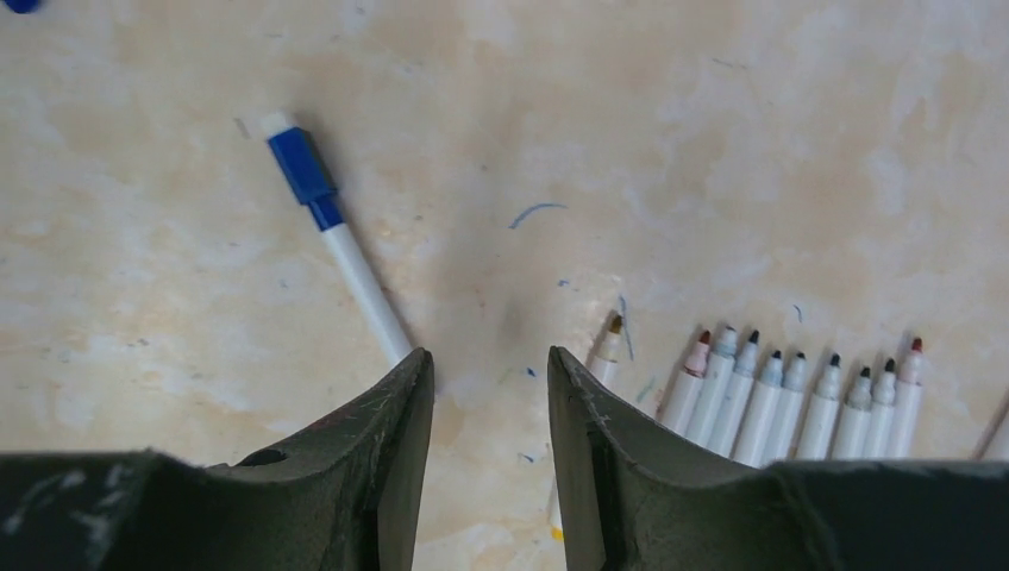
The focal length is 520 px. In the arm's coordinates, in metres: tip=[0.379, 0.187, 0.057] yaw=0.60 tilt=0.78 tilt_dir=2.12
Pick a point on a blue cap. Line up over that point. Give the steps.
Blue cap: pixel (304, 167)
Spot straight below the gripper: (487, 335)
Offset right in the picture ≈ -0.060 m
Offset up in the picture ≈ 0.058 m
Picture right, in the arm's axes = (cos(yaw), sin(yaw)) = (cos(0.60), sin(0.60)) = (0.825, 0.565)
Picture up, in the arm's axes = (-sin(yaw), cos(yaw)) = (-0.565, 0.825)
Move = offset right · picture right + offset up · picture up = -0.060 · (0.825, 0.565) + 0.058 · (-0.565, 0.825) = (-0.082, 0.014) m
New position = tip + move = (0.379, 0.187) + (-0.082, 0.014) = (0.297, 0.201) m
Distance to move = √((-0.082)² + 0.014²) = 0.083 m
Lined up before moving (within 0.02 m)? 0.083 ≥ 0.02, so no
